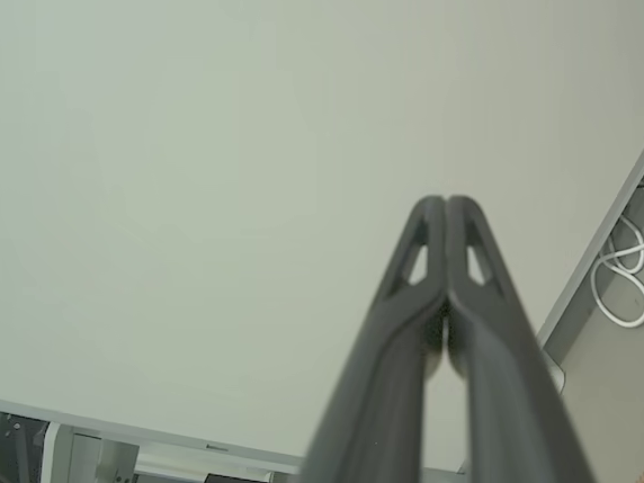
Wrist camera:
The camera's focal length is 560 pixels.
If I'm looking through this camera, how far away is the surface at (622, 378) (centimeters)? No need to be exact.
Around 72 cm.
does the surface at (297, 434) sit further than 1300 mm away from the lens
no
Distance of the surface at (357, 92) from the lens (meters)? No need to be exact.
I'd estimate 0.65 m.
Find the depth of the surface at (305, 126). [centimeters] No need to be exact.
I'd say 68 cm.
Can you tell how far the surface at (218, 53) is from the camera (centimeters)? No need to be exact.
The surface at (218, 53) sits about 64 cm away.
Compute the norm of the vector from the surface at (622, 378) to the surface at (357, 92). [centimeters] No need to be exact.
Roughly 53 cm.
